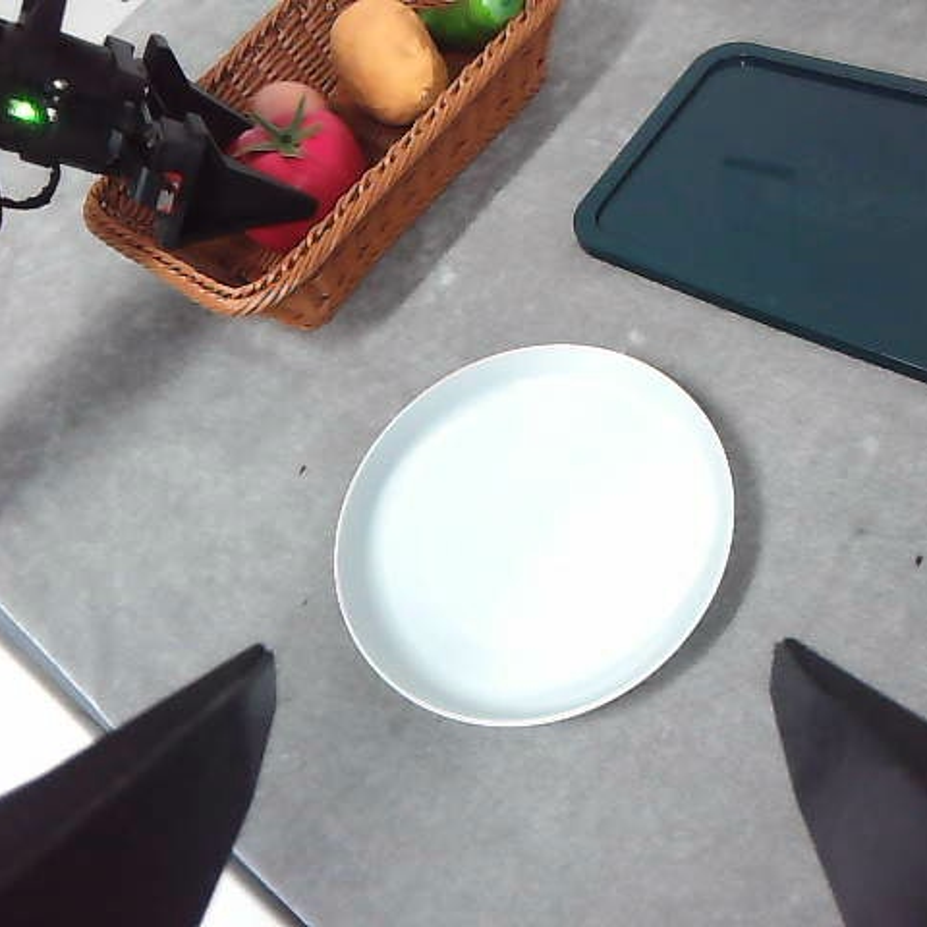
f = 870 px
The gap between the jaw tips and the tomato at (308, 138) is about 43.0 cm.
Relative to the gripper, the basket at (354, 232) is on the left.
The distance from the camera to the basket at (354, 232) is 47.5 cm.
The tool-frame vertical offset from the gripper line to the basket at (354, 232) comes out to 1.6 cm up.
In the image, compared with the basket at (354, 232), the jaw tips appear lower.
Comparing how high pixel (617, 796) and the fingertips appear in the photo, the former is lower.
